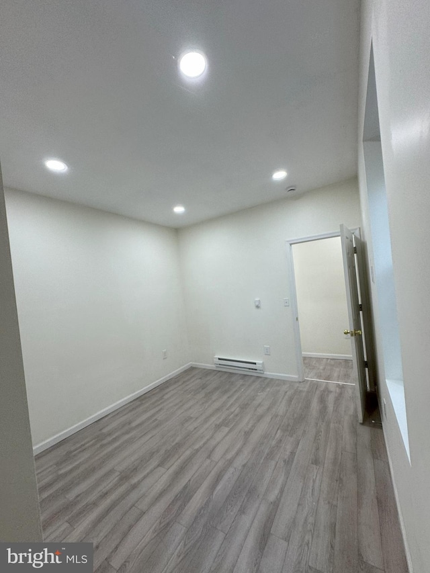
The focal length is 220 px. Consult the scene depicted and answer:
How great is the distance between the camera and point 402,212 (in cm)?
67

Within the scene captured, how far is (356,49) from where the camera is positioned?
3.81ft

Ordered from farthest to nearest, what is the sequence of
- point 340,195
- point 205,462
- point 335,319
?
point 335,319 → point 340,195 → point 205,462

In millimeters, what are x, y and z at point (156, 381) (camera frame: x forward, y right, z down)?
(3492, -920, 1500)

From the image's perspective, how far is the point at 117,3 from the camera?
2.93 feet

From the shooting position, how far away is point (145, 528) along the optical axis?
4.42 ft

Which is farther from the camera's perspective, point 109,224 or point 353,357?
point 109,224

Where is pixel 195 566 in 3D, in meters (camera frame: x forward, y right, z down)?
(1.14, -0.10, 1.45)

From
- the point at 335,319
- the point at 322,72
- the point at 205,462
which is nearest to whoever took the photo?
the point at 322,72

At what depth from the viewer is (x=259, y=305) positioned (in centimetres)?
346

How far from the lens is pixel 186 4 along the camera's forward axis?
92 cm

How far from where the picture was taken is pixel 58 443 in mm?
2322

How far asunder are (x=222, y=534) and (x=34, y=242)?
2.89 meters

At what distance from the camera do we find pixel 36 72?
1125 mm

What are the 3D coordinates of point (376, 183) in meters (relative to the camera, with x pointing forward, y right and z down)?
(1.51, 1.11, -0.71)

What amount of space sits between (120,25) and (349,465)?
2960 millimetres

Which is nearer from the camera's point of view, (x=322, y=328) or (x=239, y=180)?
(x=239, y=180)

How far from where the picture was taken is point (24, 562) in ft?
2.06

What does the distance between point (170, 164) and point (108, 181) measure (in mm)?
700

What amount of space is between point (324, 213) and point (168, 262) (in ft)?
8.46

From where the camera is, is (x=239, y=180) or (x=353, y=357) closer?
(x=353, y=357)

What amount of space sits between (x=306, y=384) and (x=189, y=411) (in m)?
1.63

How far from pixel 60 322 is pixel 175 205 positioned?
6.58ft
